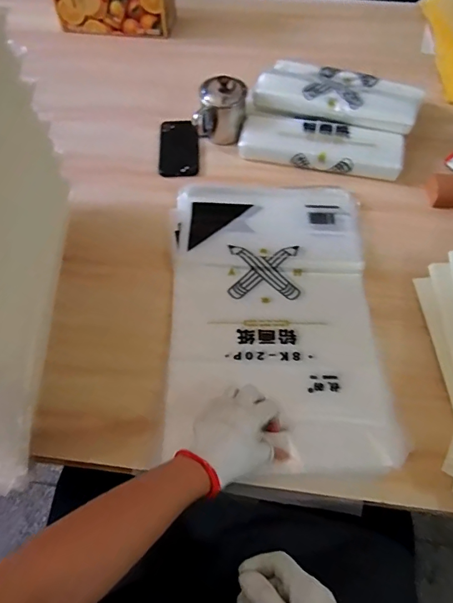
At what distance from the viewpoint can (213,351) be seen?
2.016 feet

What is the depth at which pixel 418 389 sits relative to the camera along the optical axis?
58.4cm

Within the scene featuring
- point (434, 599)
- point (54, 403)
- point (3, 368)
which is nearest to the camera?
point (3, 368)

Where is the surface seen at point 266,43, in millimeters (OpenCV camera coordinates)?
(92, -599, 1006)

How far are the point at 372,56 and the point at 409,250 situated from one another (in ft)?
1.681

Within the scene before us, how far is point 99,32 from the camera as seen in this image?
38.74 inches

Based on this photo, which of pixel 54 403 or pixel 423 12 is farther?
pixel 423 12

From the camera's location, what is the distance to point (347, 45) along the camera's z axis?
37.94 inches

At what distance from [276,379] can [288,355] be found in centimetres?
4.2

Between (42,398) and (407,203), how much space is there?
25.66 inches

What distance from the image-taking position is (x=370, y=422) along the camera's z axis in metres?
0.566

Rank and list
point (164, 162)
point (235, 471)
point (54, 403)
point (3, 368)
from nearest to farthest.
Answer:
point (3, 368), point (235, 471), point (54, 403), point (164, 162)

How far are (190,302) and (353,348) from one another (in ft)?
0.806

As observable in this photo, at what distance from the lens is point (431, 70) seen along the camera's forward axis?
907 millimetres

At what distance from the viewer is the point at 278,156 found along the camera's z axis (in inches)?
31.09

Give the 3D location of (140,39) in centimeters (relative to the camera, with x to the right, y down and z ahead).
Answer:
(-19.7, -59.9, 98.9)

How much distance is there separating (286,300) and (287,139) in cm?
31.8

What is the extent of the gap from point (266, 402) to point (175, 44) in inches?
34.40

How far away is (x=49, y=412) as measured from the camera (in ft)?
1.862

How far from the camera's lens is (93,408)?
0.574 metres

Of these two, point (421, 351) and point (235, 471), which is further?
point (421, 351)

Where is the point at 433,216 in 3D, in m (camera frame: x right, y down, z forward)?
(0.348, -0.142, 0.727)

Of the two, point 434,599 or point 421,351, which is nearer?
point 421,351
